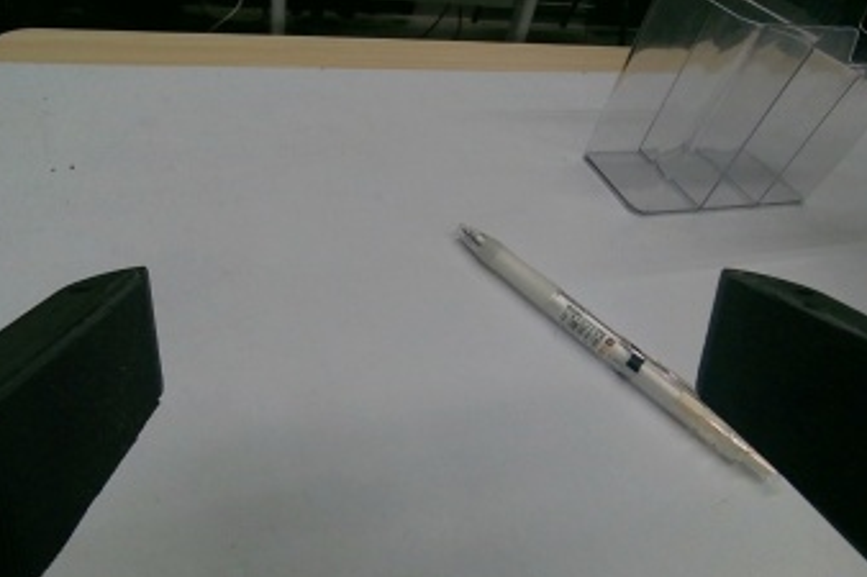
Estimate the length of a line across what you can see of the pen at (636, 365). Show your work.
Physical size ≈ 15.0 cm
Edges: (463, 226), (775, 477)
Size in the image = √((775 − 463)² + (477 − 226)²) = 400 px
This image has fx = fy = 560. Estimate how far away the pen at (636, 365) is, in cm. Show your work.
Depth = focal length × physical size / size in the image = 560 × 15.0 / 400 = 21.0 cm
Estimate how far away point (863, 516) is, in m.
0.07
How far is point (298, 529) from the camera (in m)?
0.16
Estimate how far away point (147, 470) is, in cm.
16.4
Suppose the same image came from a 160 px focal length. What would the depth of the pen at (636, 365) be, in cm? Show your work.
Depth = focal length × physical size / size in the image = 160 × 15.0 / 400 = 6.0 cm
